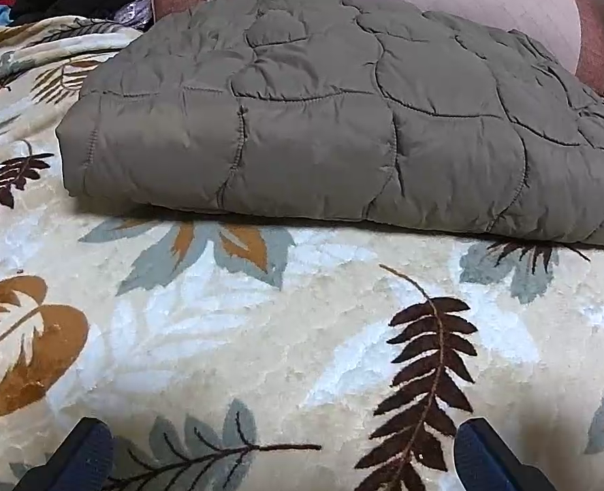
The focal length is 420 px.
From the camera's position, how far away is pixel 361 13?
13.38 inches

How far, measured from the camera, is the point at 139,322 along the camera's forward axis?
240 mm

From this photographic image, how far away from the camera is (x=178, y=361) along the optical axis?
8.74 inches

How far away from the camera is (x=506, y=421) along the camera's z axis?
203mm

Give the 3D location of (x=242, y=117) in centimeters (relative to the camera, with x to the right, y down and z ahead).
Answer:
(-3.6, -8.0, 24.9)

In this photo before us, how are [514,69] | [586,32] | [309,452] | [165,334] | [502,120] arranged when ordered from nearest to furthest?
[309,452], [165,334], [502,120], [514,69], [586,32]

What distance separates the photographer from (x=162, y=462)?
0.177 m

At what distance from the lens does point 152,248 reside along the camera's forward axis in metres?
0.286

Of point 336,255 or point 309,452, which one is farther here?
point 336,255

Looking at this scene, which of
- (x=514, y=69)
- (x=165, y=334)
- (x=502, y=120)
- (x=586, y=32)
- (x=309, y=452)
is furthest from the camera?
(x=586, y=32)

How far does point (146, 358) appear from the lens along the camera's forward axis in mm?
222

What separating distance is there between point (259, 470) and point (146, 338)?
104mm

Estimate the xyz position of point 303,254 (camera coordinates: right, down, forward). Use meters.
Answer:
(0.001, 0.006, 0.289)

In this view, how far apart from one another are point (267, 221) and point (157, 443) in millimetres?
177

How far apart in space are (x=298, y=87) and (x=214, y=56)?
0.290 ft

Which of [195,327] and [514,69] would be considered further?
[514,69]

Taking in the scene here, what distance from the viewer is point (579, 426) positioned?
200 mm

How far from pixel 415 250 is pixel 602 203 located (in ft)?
0.544

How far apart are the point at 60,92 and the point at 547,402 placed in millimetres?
605

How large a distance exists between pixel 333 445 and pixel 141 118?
222 millimetres

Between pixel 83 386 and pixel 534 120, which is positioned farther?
pixel 534 120

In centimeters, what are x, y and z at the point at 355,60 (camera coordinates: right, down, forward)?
(3.7, -12.9, 27.0)

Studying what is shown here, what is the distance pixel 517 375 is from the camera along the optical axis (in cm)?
22.6
